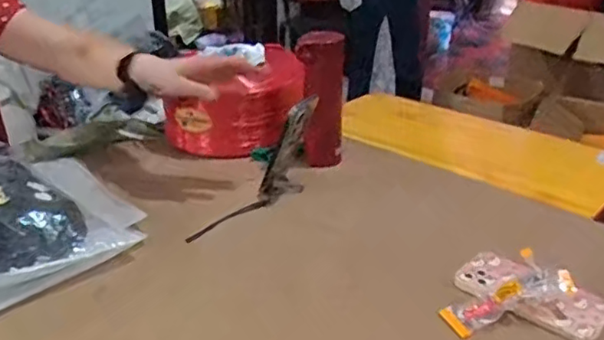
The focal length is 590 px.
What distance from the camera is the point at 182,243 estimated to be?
0.772m

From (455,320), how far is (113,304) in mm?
379

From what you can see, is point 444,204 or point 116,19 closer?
point 444,204

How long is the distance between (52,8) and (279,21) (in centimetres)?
96.6

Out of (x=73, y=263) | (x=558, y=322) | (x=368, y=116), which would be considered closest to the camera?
(x=558, y=322)

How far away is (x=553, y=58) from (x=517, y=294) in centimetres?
145.1

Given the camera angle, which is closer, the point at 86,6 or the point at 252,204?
the point at 252,204

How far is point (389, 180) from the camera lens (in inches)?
34.67

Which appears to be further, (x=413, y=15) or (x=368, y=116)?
(x=413, y=15)

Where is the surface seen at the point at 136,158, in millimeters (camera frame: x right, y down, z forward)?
(-276, -19, 994)

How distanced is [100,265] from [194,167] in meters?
0.311

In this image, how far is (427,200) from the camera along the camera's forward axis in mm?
846

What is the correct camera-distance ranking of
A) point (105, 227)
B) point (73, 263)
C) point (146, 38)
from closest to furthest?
point (73, 263), point (105, 227), point (146, 38)

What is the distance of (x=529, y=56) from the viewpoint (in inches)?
71.81

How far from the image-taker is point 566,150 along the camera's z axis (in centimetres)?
105.6

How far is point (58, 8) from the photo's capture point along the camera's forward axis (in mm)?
2326

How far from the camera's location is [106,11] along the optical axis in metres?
2.371

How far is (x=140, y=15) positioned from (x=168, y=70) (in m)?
1.706

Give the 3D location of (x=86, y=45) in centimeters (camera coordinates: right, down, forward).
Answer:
(-34.8, -20.1, 95.9)

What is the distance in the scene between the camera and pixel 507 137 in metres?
1.147

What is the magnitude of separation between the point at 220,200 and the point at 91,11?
177.7 centimetres

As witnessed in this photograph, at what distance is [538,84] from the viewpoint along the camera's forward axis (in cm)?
185.4

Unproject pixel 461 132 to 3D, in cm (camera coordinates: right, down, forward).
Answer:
(32.8, -7.7, 122.6)
